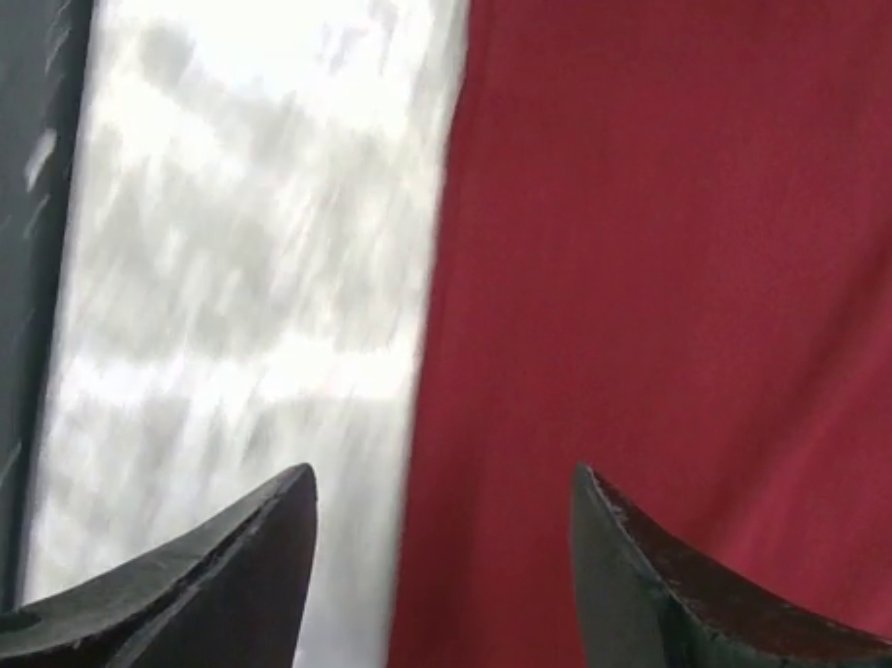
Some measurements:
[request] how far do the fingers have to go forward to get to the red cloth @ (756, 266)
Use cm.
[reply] Around 7.3 cm.
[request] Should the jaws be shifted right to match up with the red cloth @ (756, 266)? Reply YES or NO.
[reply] YES.
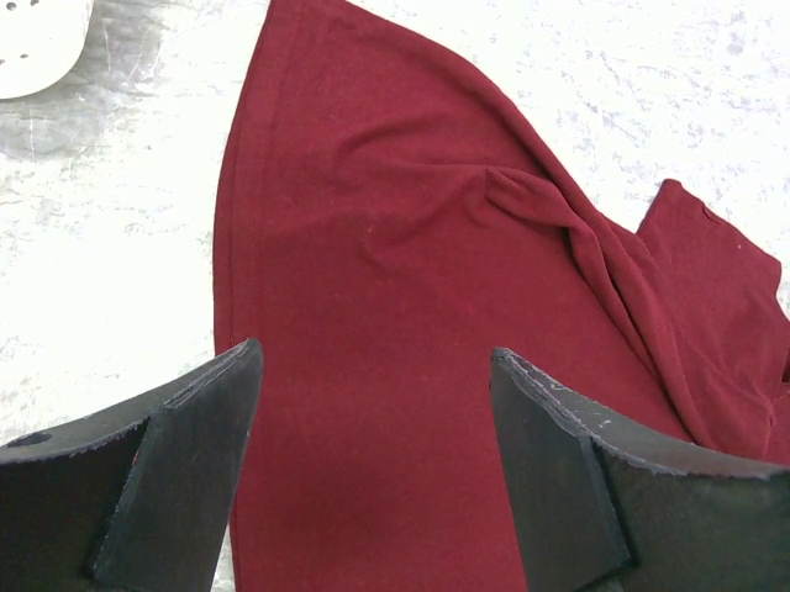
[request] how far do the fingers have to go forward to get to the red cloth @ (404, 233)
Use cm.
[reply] Around 18.0 cm.
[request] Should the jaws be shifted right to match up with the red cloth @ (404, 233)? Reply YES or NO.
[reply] YES.
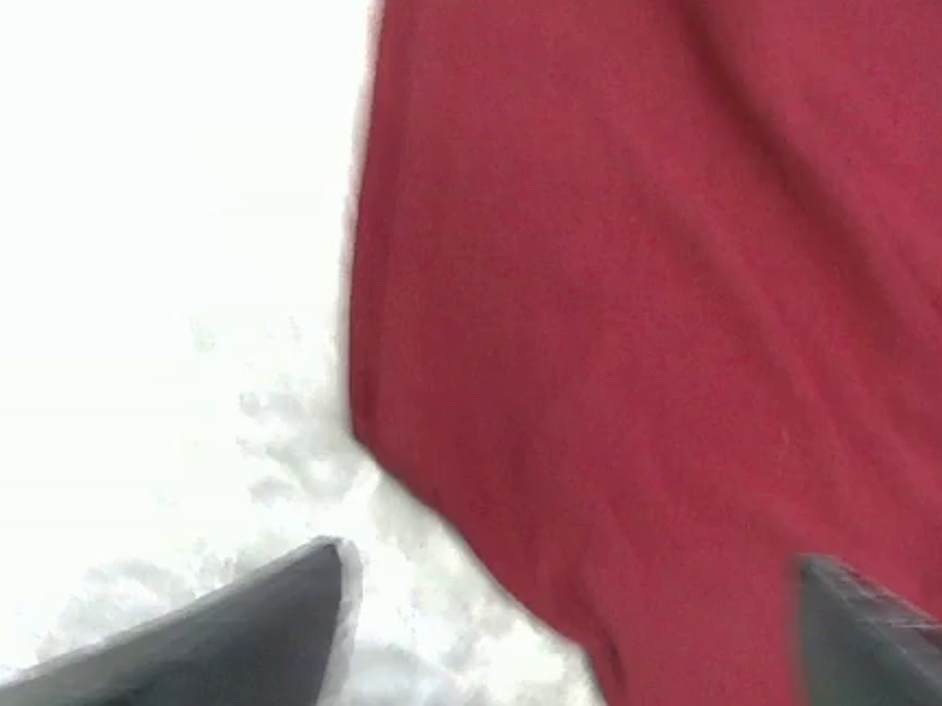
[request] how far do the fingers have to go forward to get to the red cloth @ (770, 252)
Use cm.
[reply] Around 24.0 cm.
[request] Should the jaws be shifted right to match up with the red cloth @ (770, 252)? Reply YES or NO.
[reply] YES.
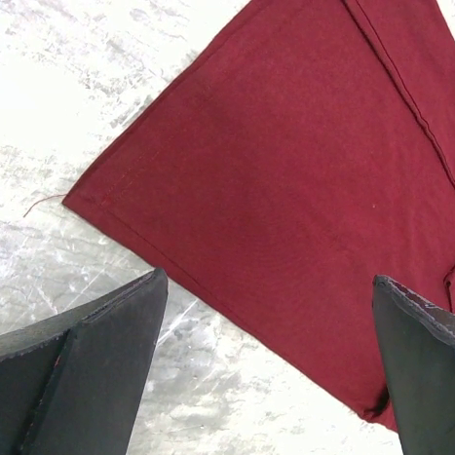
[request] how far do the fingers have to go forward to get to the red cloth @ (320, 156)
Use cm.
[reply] Around 18.5 cm.
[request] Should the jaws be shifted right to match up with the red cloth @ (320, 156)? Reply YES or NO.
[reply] YES.
